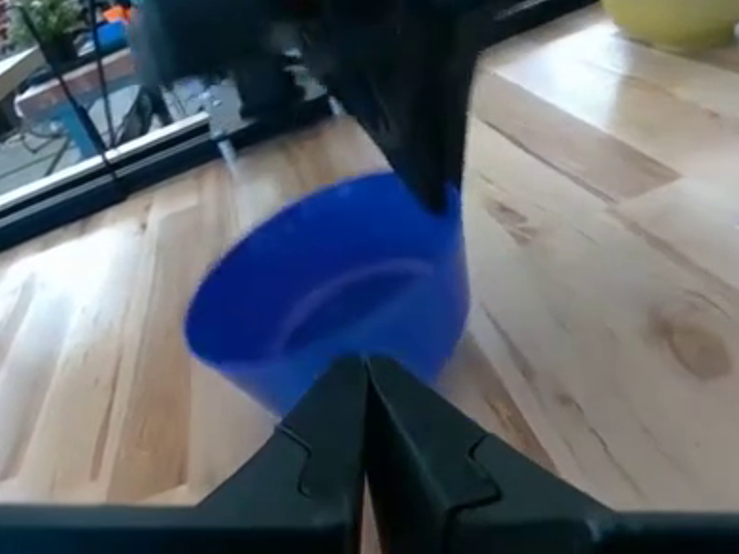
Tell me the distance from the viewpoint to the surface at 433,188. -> Roughly 24.2 cm
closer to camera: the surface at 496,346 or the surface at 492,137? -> The surface at 496,346
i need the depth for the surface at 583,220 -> Roughly 31.6 cm
